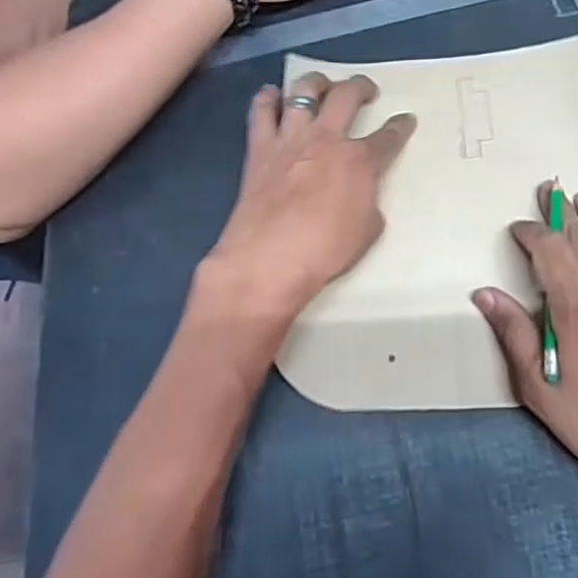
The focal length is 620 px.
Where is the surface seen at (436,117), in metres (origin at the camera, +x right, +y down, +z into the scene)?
(0.109, -0.126, 0.431)

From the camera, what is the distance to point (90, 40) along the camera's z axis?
0.432m

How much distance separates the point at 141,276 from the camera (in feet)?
1.489

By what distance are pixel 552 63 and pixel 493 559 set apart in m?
0.319

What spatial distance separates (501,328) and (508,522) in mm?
105

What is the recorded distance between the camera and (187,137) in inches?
18.44

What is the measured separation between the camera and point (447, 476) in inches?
14.90

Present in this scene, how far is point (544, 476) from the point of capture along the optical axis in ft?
1.190

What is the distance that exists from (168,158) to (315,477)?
241 millimetres

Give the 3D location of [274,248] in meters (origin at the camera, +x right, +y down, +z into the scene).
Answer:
(-0.005, -0.024, 0.334)

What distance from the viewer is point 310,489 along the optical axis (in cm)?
38.5

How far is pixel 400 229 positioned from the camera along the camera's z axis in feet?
1.349

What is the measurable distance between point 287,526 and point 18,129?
0.969ft

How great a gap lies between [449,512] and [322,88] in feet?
0.872

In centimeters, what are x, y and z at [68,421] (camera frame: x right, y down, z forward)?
(-13.0, 7.5, 44.5)

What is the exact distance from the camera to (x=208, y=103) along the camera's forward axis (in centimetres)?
46.8

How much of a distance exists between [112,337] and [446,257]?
0.224 metres

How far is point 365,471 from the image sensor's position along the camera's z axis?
1.263ft
